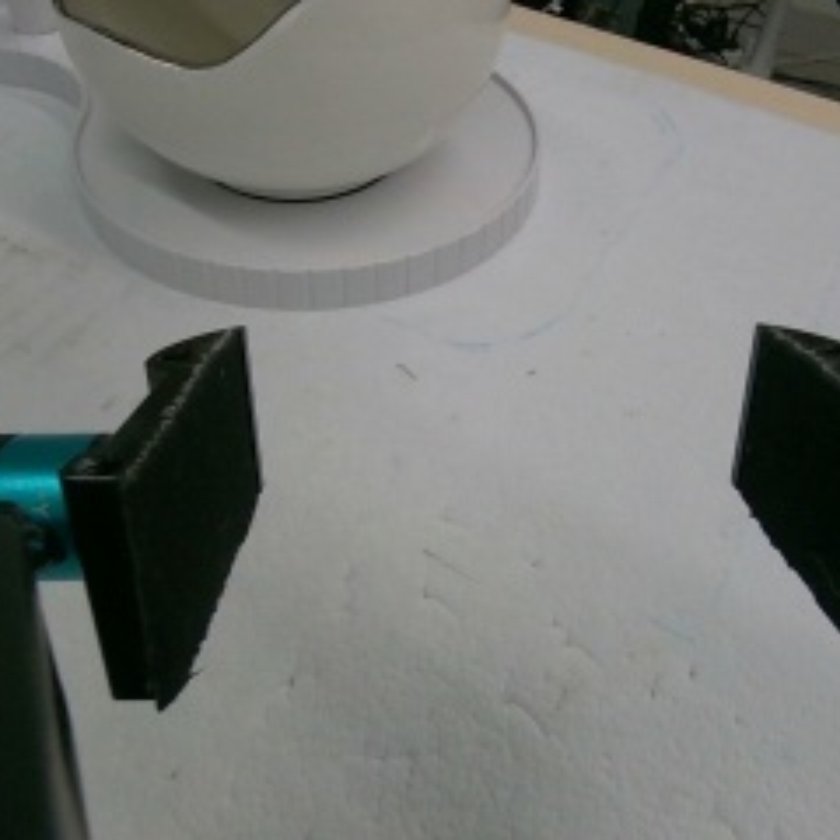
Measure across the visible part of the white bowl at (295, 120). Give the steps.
Physical size ≈ 11.0 cm
Opposite edges: (92, 99), (470, 99)
Size in pixels = 470 − 92 = 378 px
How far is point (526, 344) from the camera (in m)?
0.228
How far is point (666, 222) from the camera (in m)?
0.273
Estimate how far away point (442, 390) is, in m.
0.215
